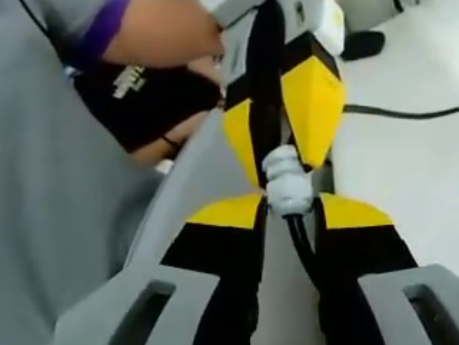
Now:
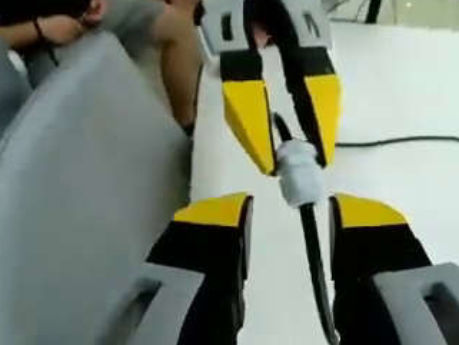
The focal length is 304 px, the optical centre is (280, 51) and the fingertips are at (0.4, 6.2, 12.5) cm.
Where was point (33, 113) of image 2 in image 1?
[162, 199]
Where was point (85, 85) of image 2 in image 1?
[201, 161]
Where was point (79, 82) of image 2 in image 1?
[196, 161]
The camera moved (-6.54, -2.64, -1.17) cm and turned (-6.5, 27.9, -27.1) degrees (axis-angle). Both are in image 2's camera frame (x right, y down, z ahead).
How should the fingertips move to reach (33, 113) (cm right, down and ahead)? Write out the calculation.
Match in image 1: (162, 199)
Lens distortion: too large to triangulate
Depth by eye: about 18.7 cm
Right of the camera: about -20.6 cm
Down from the camera: about 5.2 cm
From the fingertips = (right, down, depth) - fingertips = (-20.6, 5.2, 18.7) - (0.4, 6.2, 12.5) = (-21.0, -1.0, 6.2) cm
Would closing now pinch that exact spot? no
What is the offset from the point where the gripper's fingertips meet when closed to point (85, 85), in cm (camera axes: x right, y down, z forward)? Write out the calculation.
Match in image 1: (201, 161)
Lens distortion: too large to triangulate
Depth by eye: about 24.4 cm
Right of the camera: about -18.6 cm
Down from the camera: about 3.2 cm
From the fingertips = (right, down, depth) - fingertips = (-18.6, 3.2, 24.4) - (0.4, 6.2, 12.5) = (-19.0, -3.0, 11.9) cm
Would closing now pinch that exact spot? no
